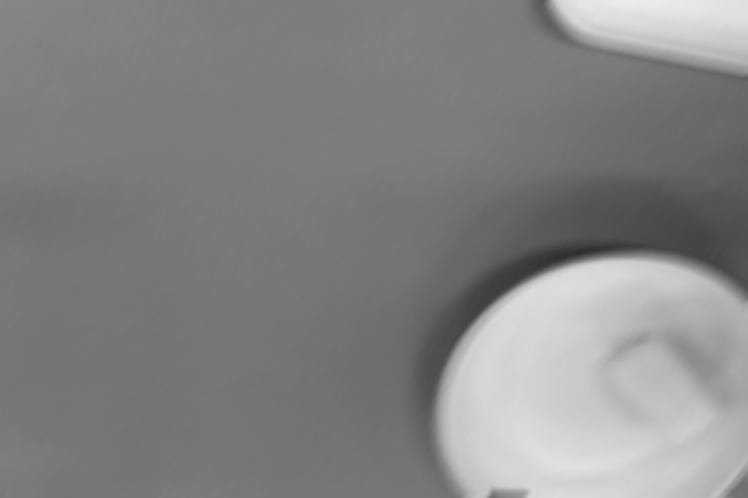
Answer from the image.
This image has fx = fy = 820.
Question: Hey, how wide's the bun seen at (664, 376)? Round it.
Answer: roughly 4 cm

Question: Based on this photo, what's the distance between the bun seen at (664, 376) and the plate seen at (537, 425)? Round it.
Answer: About 8 cm apart.

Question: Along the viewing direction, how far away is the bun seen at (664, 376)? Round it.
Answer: Estimated at 50 cm.

